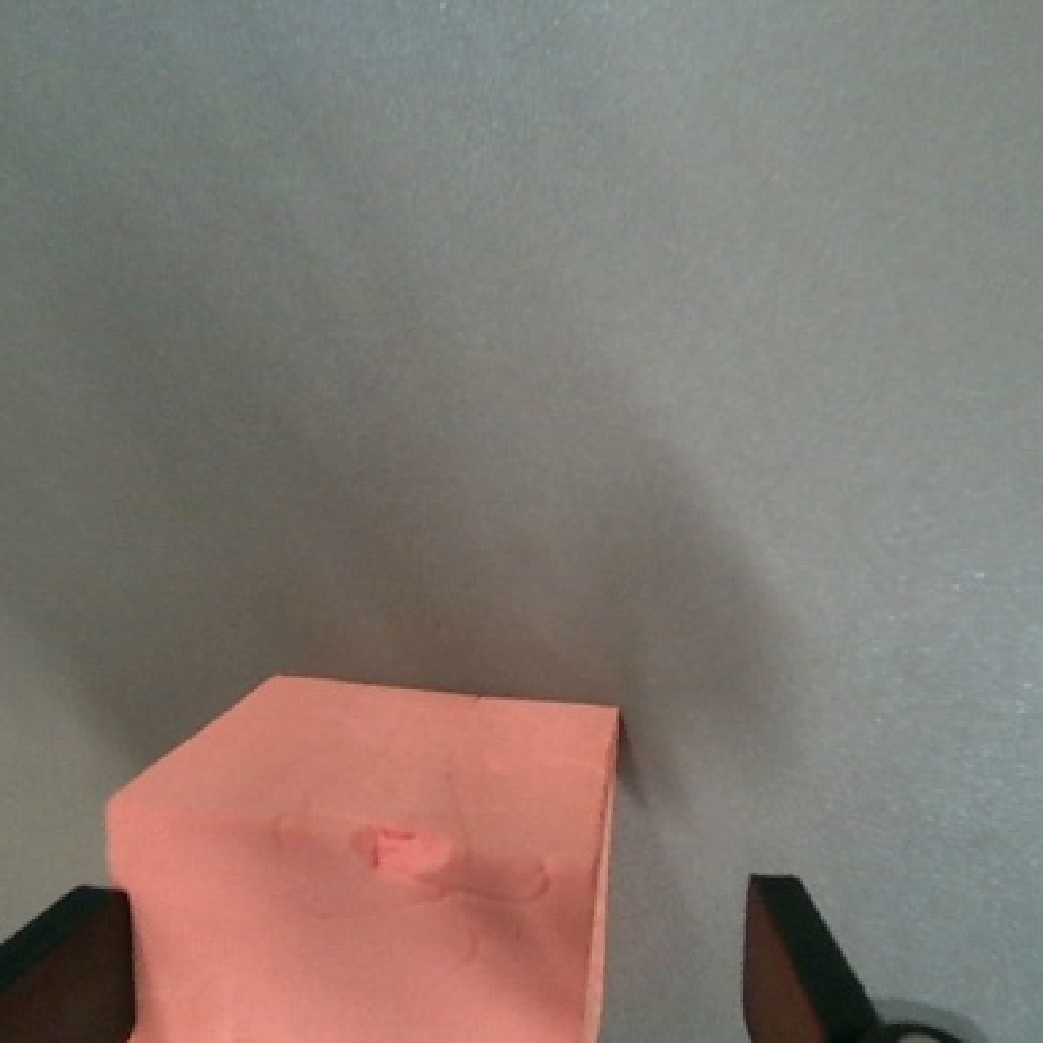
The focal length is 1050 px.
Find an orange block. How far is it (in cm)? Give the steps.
Position in the image: (363, 871)
Edge pixels: (136, 926), (603, 926)
Apparent span = 603 - 136 = 467 px
Actual span: about 6.2 cm
Distance = focal length * actual span / apparent span = 1050 * 6.2 / 467 = 13.9 cm
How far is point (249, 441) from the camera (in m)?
0.181
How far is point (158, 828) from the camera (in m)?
0.136
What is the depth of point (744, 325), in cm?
16.7
